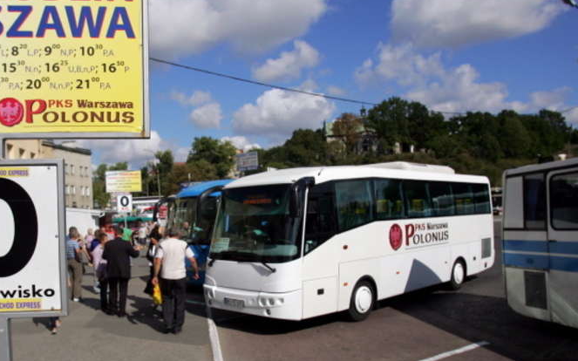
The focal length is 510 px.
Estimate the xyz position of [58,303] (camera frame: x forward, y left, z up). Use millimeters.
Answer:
(2621, 1251, -666)

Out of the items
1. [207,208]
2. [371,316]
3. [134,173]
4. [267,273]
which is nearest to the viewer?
[267,273]

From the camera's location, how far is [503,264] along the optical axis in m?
9.43

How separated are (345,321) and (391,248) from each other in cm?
188

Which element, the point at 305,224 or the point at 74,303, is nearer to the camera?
the point at 305,224

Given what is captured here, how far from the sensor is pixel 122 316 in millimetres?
10487

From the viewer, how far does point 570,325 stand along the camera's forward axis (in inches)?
317

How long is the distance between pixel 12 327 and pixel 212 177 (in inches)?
2451

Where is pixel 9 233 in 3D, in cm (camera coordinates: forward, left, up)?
(264, 154, -29)

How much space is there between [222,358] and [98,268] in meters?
5.35

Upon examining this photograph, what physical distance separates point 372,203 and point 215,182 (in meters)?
8.05

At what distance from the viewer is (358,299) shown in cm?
1011

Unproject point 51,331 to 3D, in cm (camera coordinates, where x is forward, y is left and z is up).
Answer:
(891, 440, -281)

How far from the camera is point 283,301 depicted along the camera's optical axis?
873 cm

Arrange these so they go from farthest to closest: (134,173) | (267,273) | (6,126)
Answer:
(134,173)
(267,273)
(6,126)

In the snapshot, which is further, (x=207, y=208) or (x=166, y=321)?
(x=207, y=208)

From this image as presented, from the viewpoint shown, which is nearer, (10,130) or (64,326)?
(10,130)

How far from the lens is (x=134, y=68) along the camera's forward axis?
134 inches

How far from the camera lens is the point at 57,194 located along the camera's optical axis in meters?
2.65

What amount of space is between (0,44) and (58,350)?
611 cm

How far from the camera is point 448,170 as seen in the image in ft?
48.6

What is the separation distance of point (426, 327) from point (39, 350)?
6786 millimetres

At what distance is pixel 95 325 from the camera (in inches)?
379
